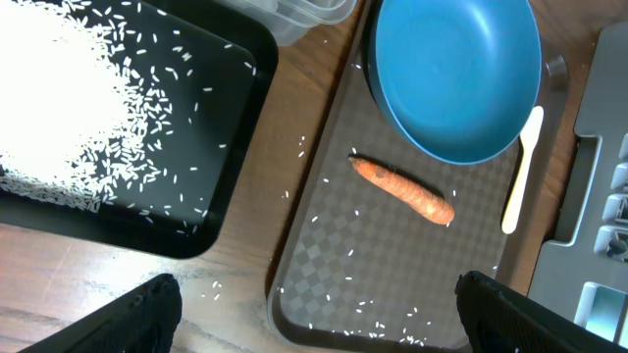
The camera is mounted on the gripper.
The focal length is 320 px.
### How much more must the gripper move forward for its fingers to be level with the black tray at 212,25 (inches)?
~8.3 in

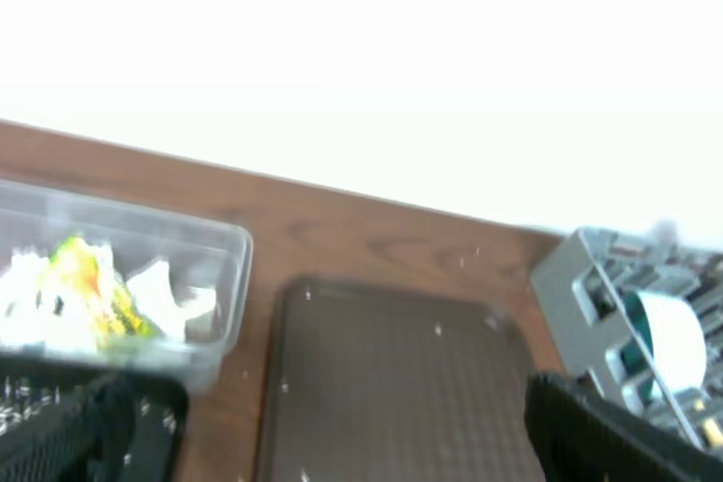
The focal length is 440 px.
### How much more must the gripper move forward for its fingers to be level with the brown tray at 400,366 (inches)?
~11.2 in

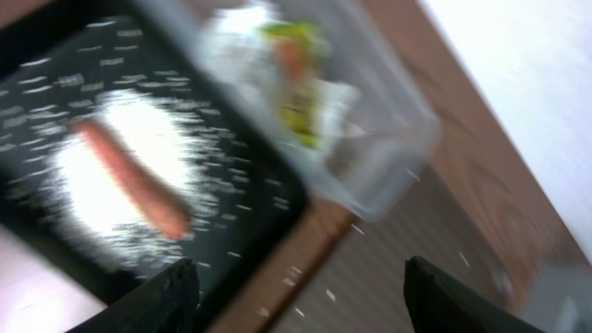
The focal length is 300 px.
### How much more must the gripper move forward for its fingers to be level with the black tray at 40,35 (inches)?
~7.8 in

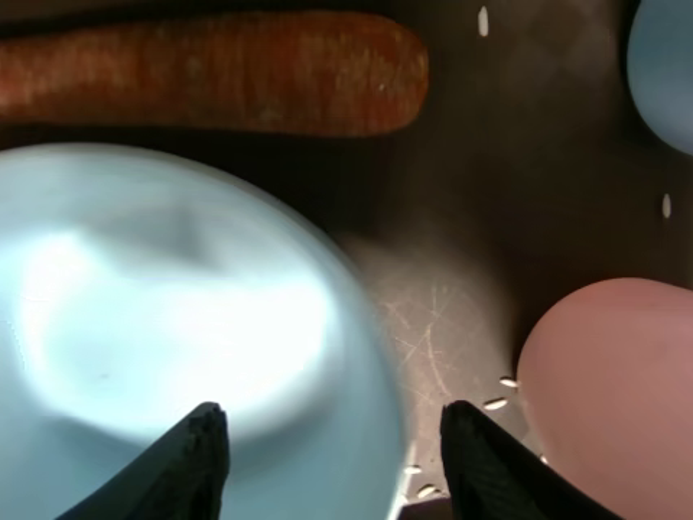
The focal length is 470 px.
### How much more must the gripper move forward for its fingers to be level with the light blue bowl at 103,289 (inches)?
~1.6 in

